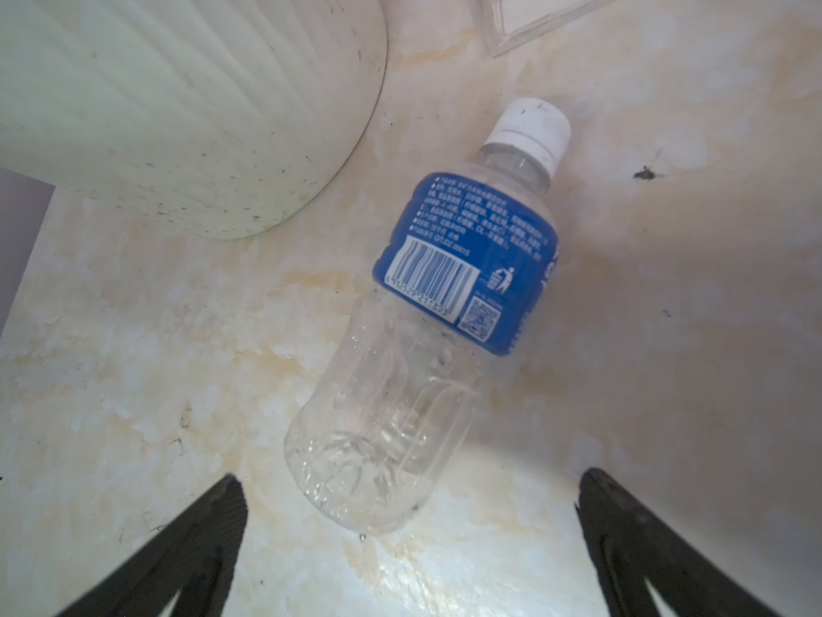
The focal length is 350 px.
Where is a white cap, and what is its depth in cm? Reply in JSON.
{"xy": [533, 127], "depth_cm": 13.1}
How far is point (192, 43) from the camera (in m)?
0.13
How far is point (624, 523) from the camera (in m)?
0.07
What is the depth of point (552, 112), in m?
0.13
